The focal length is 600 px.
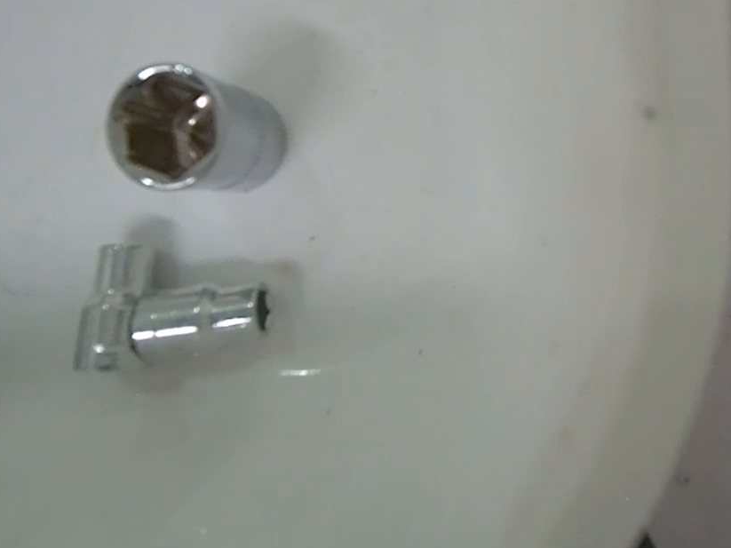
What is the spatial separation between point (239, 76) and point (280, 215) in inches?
0.95

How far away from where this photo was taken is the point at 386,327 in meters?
0.111

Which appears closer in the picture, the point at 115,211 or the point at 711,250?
the point at 711,250

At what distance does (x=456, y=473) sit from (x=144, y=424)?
0.181 ft

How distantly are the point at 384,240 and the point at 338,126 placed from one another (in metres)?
0.021

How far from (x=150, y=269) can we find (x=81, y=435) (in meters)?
0.030

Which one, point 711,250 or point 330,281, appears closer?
point 711,250

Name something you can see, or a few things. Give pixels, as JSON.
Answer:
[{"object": "white box", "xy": [621, 106]}]

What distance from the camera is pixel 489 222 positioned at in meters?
0.106

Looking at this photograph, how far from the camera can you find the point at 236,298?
0.356ft

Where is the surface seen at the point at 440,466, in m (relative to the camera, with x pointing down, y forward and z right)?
(0.031, 0.112, 0.015)

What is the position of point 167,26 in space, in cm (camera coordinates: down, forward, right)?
(-4.2, 11.1, -3.4)

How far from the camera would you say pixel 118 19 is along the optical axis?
0.370 ft

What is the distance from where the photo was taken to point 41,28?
0.379ft

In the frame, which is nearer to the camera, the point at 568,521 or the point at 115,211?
the point at 568,521

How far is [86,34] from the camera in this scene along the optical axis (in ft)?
0.375

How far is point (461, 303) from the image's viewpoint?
0.109 meters

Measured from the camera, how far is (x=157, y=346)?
0.112m
